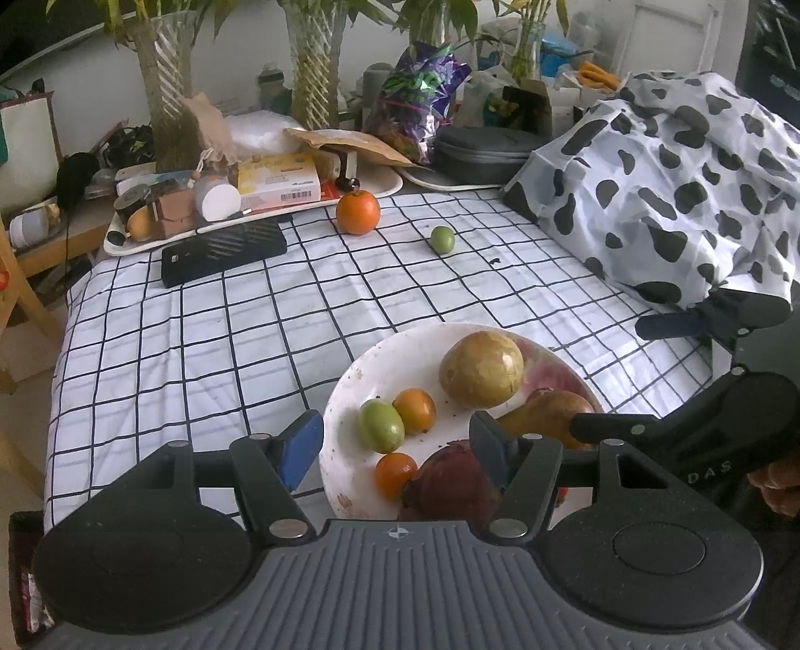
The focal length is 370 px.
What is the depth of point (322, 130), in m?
0.49
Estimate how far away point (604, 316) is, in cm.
36.6
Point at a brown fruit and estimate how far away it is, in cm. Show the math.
Pixel: (481, 369)
Opposite edges: (459, 341), (506, 400)
Size in the image = √((506 − 459)² + (400 − 341)²) = 75 px
Physical size ≈ 5.2 cm
Distance from the camera = focal length × physical size / size in the image = 370 × 5.2 / 75 = 25.7 cm
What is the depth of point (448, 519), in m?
0.15
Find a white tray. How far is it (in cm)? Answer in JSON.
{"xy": [379, 179], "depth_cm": 52.4}
